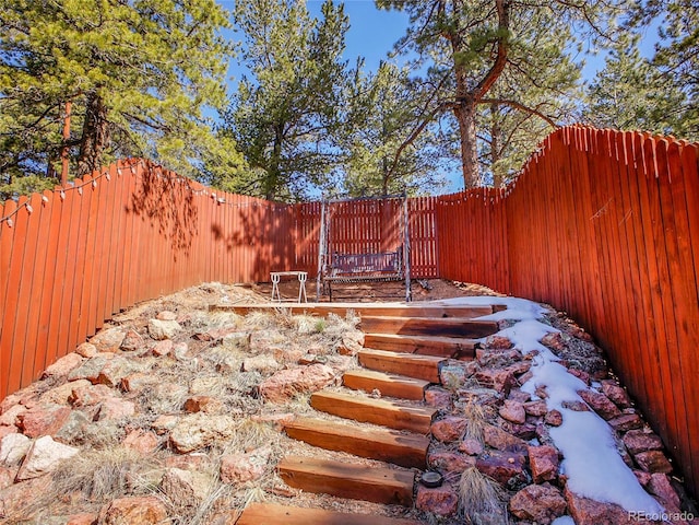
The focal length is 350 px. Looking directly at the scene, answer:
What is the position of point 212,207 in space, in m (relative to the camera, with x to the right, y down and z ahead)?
(-2.21, -0.89, 5.62)

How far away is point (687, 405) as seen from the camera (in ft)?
4.98

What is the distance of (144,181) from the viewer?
13.5ft

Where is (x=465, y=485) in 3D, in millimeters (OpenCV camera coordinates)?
(539, 1030, 1613)

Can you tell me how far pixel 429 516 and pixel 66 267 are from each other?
3313 mm

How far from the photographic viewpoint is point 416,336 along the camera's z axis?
9.78 ft

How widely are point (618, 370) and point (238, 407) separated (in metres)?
2.41

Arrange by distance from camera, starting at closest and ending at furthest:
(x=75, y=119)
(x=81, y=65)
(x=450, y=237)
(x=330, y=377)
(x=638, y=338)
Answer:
(x=638, y=338) < (x=330, y=377) < (x=81, y=65) < (x=450, y=237) < (x=75, y=119)

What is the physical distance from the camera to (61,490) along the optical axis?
5.95ft

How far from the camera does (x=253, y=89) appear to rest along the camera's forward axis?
33.4 feet

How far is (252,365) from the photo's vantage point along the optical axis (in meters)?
2.76

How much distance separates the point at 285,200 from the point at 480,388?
10165 millimetres

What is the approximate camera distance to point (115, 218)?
141 inches

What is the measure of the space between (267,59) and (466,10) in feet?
22.1

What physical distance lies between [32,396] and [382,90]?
10890mm

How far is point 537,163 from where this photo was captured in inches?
134

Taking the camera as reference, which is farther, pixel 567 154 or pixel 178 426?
pixel 567 154

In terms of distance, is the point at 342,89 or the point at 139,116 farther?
the point at 342,89

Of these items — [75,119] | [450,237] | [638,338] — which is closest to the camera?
[638,338]

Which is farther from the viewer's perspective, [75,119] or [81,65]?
[75,119]

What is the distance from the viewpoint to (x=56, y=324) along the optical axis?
286 cm

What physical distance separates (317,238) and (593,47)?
614cm

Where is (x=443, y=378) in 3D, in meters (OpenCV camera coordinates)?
(0.65, 0.80, 2.38)
